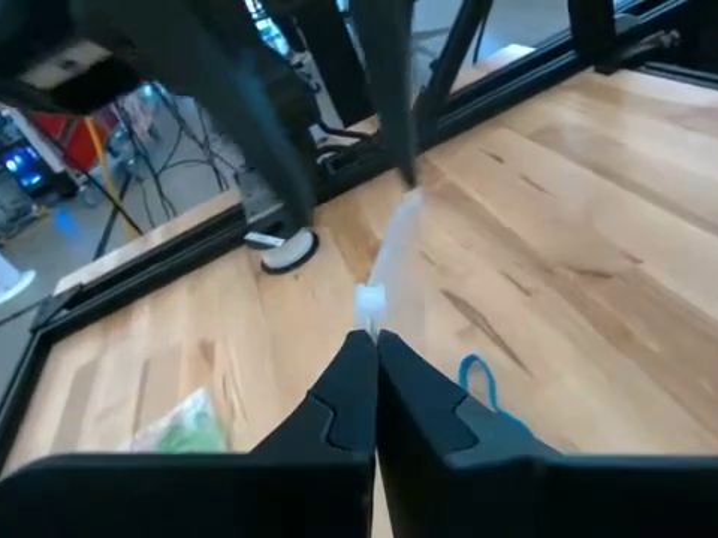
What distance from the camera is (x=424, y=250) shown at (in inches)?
16.78

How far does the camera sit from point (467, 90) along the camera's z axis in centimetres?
60.0

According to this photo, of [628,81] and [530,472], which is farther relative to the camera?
[628,81]

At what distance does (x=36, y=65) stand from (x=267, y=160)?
0.270 feet

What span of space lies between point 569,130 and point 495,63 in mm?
237

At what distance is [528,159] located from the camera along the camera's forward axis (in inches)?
18.63

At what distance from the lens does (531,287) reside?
347mm

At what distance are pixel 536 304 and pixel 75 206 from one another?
13.734ft

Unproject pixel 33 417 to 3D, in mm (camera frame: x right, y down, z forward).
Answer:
(-324, 148, 460)

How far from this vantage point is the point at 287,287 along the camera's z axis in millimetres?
461

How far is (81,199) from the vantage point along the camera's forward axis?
3.646 meters

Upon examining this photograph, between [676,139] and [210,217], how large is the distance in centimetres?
52.0

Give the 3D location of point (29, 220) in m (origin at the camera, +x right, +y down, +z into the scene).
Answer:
(-2.626, -0.388, 3.698)

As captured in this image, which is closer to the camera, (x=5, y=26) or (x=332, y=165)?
(x=5, y=26)

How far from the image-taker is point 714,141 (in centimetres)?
39.1

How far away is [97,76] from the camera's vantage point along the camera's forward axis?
0.165m

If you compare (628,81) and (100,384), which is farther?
(628,81)

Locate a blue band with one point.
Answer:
(477, 380)
